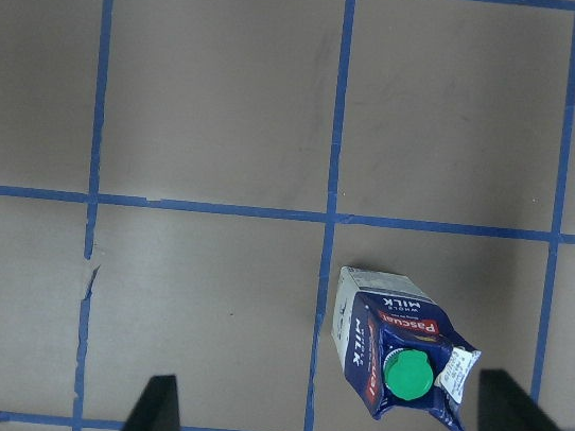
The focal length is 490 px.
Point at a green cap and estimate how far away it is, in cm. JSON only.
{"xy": [407, 372], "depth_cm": 32.4}
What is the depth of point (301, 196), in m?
0.51
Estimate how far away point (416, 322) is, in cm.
37.5
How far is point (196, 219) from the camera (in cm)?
50.9
